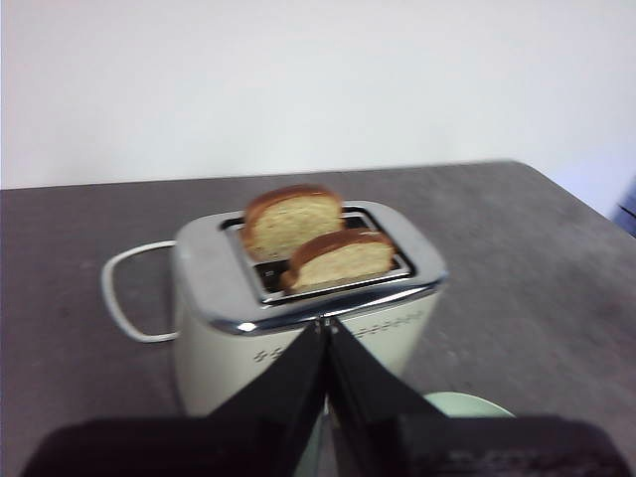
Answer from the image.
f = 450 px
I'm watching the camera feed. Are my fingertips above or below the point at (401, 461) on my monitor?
above
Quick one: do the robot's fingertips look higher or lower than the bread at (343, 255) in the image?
lower
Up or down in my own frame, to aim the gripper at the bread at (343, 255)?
down
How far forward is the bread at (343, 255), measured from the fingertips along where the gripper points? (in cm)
24.6
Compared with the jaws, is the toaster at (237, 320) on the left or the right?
left
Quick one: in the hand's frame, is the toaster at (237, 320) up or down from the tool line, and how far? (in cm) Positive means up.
-10.7
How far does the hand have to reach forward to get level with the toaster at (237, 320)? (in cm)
19.4
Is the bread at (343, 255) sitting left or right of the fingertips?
right
